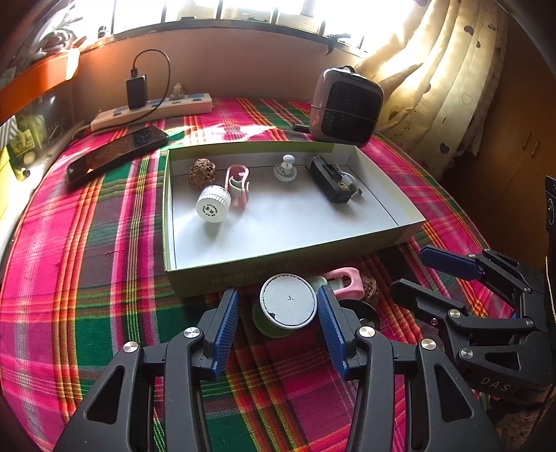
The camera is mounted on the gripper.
Going by depth from the camera, is the white lid @ <287, 301> the nearer one relative to the shallow cardboard box @ <410, 228>? Return JSON.
Answer: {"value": true}
Of the brown ball @ <202, 169> and point <258, 112>, which has the smaller depth? Return JSON.
Answer: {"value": "brown ball @ <202, 169>"}
Find the depth of the pink clip @ <344, 282>. Answer in cm. Return JSON.
Answer: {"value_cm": 13.3}
From this vantage point, how far off is the phone @ <115, 156>, in cm? Return JSON.
Answer: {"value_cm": 20.5}
Does the white cap @ <213, 204> sit beyond the 10 cm mark from the camera? Return JSON.
Answer: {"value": true}
In this picture, how far from the camera is the white knob @ <286, 169>, in cm? Return JSON.
Answer: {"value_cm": 22.2}
